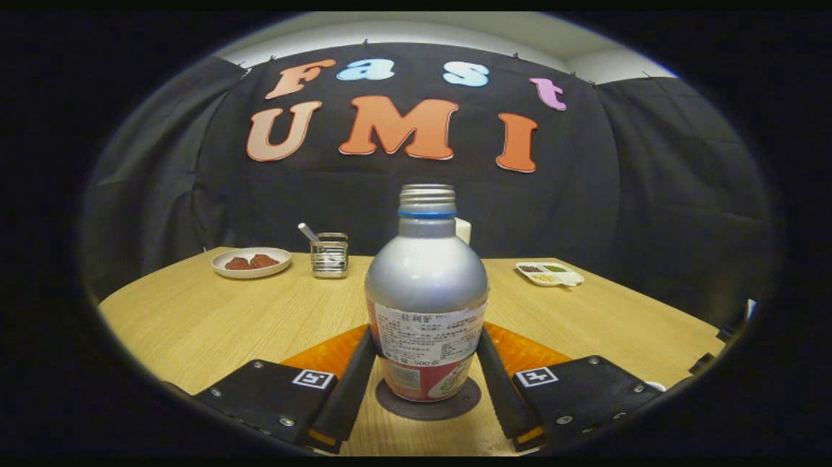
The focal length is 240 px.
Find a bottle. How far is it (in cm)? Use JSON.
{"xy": [427, 292], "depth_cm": 9.7}
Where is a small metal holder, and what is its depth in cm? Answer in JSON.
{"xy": [328, 254], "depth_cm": 48.1}
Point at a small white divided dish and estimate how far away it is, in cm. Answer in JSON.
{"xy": [549, 273], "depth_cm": 56.1}
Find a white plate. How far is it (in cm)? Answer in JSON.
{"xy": [250, 262], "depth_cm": 48.3}
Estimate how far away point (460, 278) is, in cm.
10.1
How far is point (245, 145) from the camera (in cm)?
67.4
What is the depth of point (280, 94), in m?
0.633
